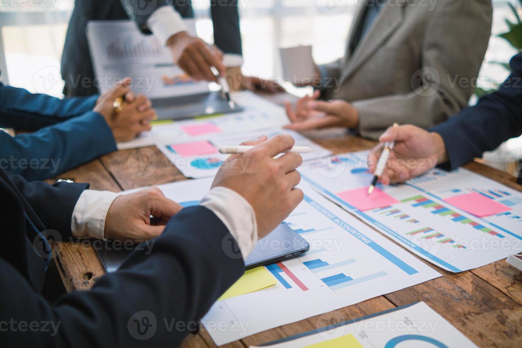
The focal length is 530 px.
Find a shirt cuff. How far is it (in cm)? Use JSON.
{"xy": [234, 216], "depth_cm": 53.3}
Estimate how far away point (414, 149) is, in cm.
85.4
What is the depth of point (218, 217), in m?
0.527
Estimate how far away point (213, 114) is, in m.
1.108
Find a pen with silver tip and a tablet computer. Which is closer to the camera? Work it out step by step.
Pen with silver tip: pixel (382, 163), depth ≈ 81.2 cm
Tablet computer: pixel (257, 257), depth ≈ 61.5 cm
Comparison: 61.5 < 81.2
Closer to the camera: tablet computer
